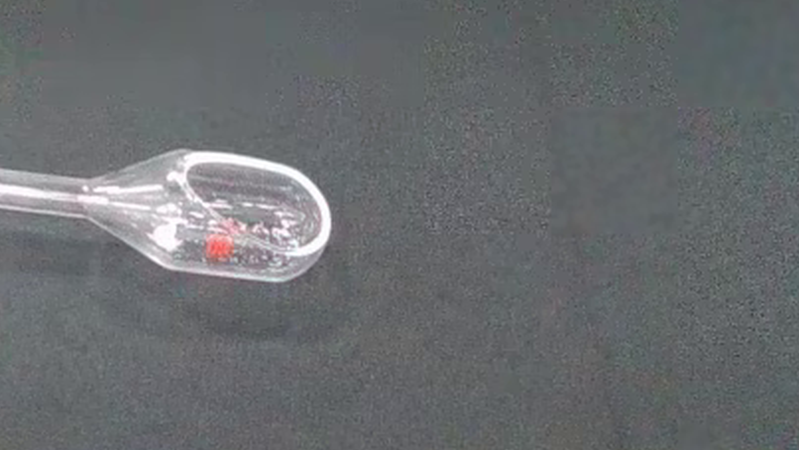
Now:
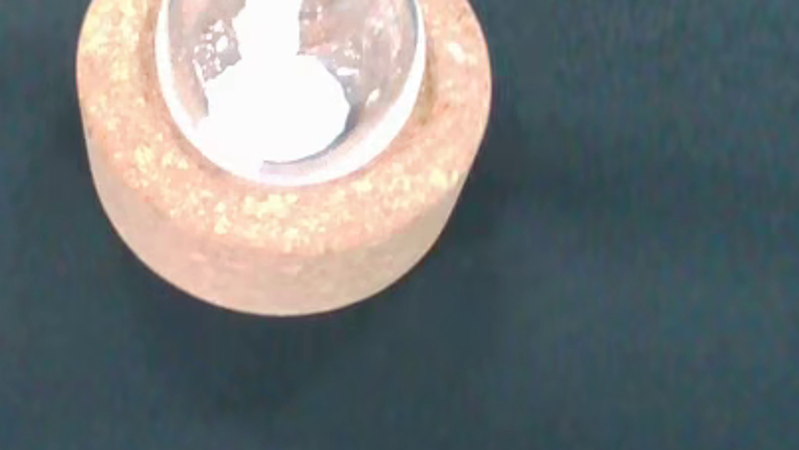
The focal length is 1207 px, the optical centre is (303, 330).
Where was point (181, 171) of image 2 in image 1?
out of view
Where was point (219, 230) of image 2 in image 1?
out of view
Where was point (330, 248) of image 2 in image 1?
out of view
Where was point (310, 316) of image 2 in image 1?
out of view
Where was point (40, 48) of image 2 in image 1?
out of view
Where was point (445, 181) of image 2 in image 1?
out of view
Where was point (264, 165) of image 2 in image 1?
out of view
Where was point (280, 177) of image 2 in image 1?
out of view
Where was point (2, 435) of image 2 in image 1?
out of view
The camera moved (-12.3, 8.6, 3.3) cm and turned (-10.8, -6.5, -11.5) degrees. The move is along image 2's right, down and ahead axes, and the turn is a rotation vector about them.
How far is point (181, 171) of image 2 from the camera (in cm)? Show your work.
Same point in image 1: out of view, so can't triangulate
Depth ~ 21.3 cm
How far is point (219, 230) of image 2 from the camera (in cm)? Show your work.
Same point in image 1: out of view, so can't triangulate
Depth ~ 21.1 cm
